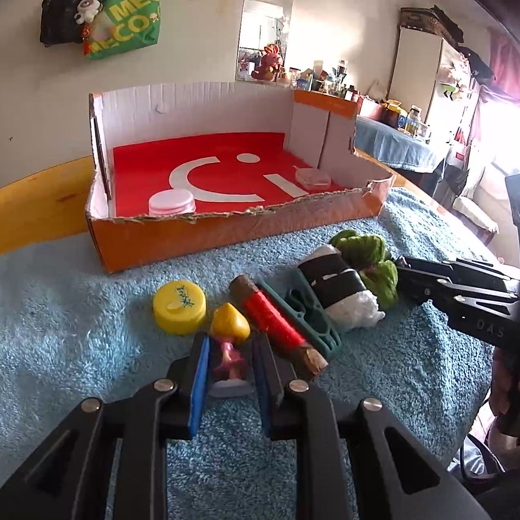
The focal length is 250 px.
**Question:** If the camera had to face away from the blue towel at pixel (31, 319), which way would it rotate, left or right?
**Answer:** Right.

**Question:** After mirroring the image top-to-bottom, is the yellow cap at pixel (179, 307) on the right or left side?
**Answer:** Left.

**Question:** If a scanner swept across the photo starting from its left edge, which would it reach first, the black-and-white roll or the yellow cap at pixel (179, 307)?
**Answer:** The yellow cap.

